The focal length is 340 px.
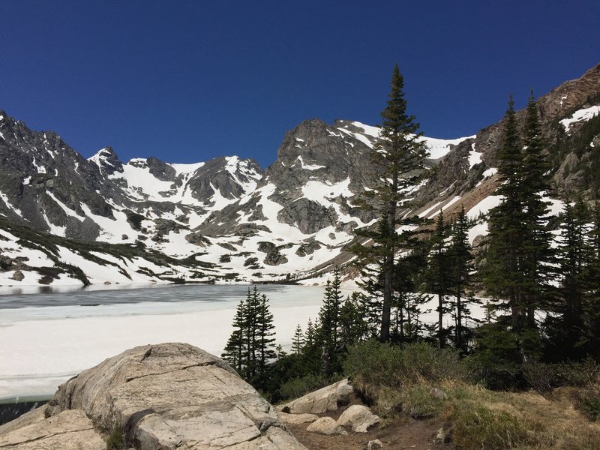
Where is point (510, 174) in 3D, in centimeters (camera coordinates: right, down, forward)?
(1326, -319, 2116)

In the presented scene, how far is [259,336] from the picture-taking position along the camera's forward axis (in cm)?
3738

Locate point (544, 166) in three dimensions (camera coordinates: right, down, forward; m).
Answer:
(15.02, -3.61, 20.58)

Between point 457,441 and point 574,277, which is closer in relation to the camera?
point 457,441

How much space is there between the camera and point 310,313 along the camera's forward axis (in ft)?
186

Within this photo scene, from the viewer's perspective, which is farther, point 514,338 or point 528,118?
point 528,118

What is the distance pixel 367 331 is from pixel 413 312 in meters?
5.57

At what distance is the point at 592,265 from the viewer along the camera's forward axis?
811 inches

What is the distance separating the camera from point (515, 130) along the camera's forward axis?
22.0m

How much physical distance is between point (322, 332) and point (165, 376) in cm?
2624

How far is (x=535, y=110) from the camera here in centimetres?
2317

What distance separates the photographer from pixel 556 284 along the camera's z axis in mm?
43562

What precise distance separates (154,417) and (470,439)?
19.7 ft

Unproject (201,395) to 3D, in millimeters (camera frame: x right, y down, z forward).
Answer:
(-2211, 3825, 7523)

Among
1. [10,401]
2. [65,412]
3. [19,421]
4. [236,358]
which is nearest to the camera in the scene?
[65,412]

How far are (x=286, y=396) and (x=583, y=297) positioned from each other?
64.7 ft

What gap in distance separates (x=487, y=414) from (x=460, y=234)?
26598 millimetres

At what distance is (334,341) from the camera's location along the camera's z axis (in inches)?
1339

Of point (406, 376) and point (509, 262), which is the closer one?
point (406, 376)

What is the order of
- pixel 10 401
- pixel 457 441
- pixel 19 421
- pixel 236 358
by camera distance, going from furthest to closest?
pixel 236 358 > pixel 10 401 > pixel 19 421 > pixel 457 441

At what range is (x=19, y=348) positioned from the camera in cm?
3080

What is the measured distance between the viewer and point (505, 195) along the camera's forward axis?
71.6 feet

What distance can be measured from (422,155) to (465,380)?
45.3 ft
